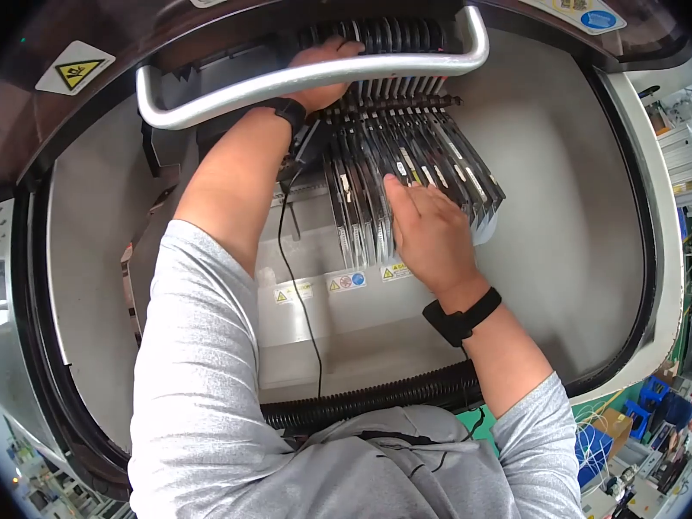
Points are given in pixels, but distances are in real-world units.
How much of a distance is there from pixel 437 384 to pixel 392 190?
1.224ft

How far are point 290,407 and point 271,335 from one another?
243mm

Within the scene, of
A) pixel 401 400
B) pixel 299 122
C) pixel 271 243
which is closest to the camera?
pixel 299 122

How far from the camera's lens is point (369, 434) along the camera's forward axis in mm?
328

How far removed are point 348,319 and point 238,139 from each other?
0.477m

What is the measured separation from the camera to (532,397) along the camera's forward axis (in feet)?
0.703

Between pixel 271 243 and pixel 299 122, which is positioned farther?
pixel 271 243

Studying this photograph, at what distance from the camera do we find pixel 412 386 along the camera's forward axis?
45.4 centimetres

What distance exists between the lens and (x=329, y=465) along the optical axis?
7.88 inches

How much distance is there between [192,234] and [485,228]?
0.407 m

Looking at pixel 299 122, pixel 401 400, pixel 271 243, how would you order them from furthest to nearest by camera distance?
1. pixel 271 243
2. pixel 401 400
3. pixel 299 122

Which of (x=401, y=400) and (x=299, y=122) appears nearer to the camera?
(x=299, y=122)

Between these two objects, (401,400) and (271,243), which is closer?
(401,400)

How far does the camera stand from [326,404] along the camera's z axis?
44.7 centimetres

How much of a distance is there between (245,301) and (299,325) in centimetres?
47.5

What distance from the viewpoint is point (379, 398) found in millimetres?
446

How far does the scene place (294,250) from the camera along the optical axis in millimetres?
645

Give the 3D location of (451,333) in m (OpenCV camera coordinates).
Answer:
(0.136, 0.095, 0.315)

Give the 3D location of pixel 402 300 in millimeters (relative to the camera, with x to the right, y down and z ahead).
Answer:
(129, 93, 594)

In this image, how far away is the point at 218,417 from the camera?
14.3cm

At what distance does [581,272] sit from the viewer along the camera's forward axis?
0.954 ft

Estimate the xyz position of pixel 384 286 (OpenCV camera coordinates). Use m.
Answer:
(0.089, 0.062, 0.617)

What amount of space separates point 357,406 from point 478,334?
0.933ft
